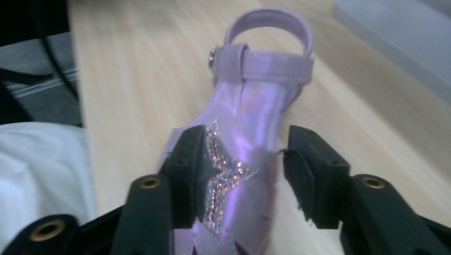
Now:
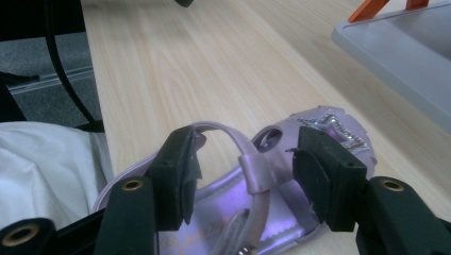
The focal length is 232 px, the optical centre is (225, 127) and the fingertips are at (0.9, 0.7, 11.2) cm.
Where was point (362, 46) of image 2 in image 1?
[366, 20]
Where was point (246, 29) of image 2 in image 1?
[235, 9]
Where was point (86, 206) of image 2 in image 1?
[81, 201]
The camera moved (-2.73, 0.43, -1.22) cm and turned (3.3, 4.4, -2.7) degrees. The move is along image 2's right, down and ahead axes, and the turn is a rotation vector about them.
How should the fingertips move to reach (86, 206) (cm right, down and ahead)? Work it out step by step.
In image 1: (81, 201)
Lens distortion: small
Without the rotation = (81, 201) rotated by (-3.3, -4.4, 2.7) degrees = (48, 213)
Parallax in x = 48 − 86 = -38 px
Pixels from centre = 48 − 225 = -177 px
Depth = (focal length × move right − pixels from centre × move ahead) / parallax = (232 × (-2.73) − (-177) × (-1.22)) / (-38) = (-633.36 − 215.94) / (-38) = -849.3 / (-38) = 22.3 cm
Right of the camera = (x − centre x) × depth / focal length = (86 − 225) × 22.3 / 232 = -13.4 cm
Down from the camera = (y − centre y) × depth / focal length = (206 − 127) × 22.3 / 232 = 7.6 cm
From the fingertips = (right, down, depth) − fingertips = (-13.4, 7.6, 22.3) − (0.9, 0.7, 11.2) = (-14.3, 6.9, 11.1) cm
Between the fingers? no
